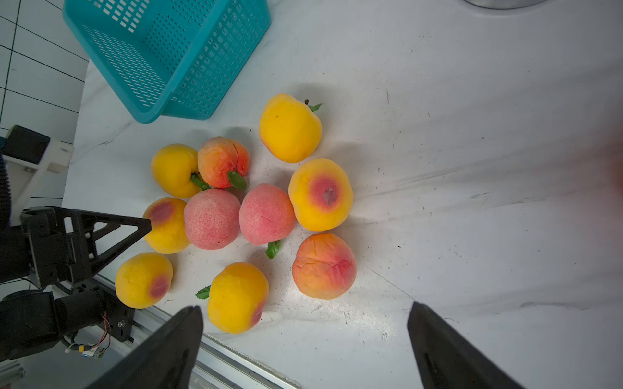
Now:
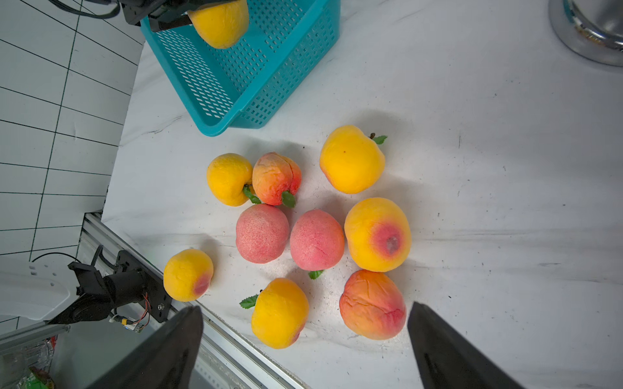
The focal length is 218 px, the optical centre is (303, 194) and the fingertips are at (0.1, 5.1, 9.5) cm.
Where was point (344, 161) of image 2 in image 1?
[278, 126]
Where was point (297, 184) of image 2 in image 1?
[244, 165]
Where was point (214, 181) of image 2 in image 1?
[159, 172]
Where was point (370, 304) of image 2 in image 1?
[317, 261]
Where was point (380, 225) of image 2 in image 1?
[316, 179]
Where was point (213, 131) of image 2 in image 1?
[147, 117]
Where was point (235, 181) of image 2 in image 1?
[180, 169]
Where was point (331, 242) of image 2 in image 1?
[276, 210]
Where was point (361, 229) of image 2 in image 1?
[300, 187]
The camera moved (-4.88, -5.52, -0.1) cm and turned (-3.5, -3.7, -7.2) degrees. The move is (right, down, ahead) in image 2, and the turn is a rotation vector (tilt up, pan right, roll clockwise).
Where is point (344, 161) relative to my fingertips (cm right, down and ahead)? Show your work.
Match in image 1: (278, 126)
Lens distortion: small
Corrected for the turn = (278, 126) rotated by (3.5, 3.7, 7.2) degrees = (301, 110)
Parallax in y = 110 - 161 = -51 px
Pixels from centre = 110 - 194 = -84 px
Depth = (focal length * move down - pixels from centre * move ahead) / parallax = (218 * (-5.52) - (-84) * (-0.1)) / (-51) = (-1203.36 - 8.4) / (-51) = -1211.76 / (-51) = 23.8 cm
Right of the camera ~ 4.4 cm
Down from the camera ~ -3.3 cm
From the fingertips = (right, down, depth) - fingertips = (4.4, -3.3, 23.8) - (0.1, 5.1, 9.5) = (4.3, -8.4, 14.3) cm
Would the fingertips close on that exact spot? no
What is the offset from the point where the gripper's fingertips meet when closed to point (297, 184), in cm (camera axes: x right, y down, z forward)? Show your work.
Match in image 1: (244, 165)
Lens distortion: small
Corrected for the turn = (244, 165) rotated by (3.5, 3.7, 7.2) degrees = (263, 146)
Parallax in y = 146 - 184 = -38 px
Pixels from centre = 146 - 194 = -48 px
Depth = (focal length * move down - pixels from centre * move ahead) / parallax = (218 * (-5.52) - (-48) * (-0.1)) / (-38) = (-1203.36 - 4.8) / (-38) = -1208.16 / (-38) = 31.8 cm
Right of the camera ~ -0.9 cm
Down from the camera ~ -1.3 cm
From the fingertips = (right, down, depth) - fingertips = (-0.9, -1.3, 31.8) - (0.1, 5.1, 9.5) = (-1.0, -6.4, 22.3) cm
Would the fingertips close on that exact spot? no
